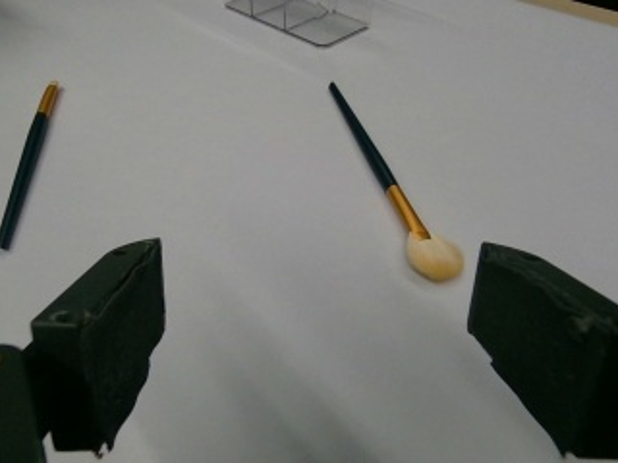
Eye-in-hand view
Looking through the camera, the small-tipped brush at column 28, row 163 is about 0.227 meters away.
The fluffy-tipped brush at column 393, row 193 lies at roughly 0.210 meters from the camera.
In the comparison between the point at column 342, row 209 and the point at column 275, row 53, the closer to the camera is the point at column 342, row 209.
